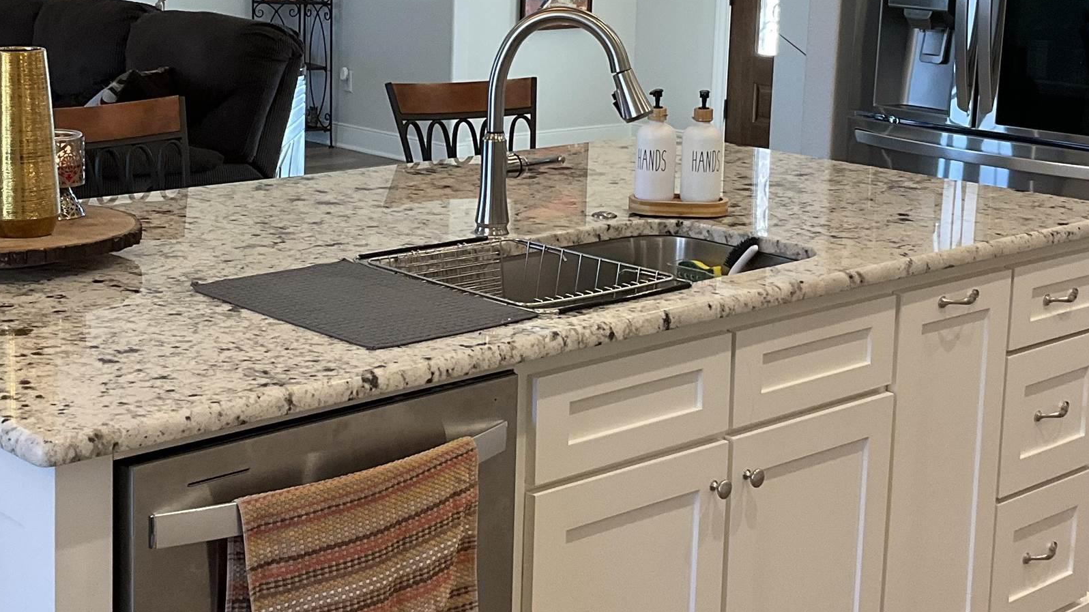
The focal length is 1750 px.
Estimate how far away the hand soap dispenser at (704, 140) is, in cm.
336.2
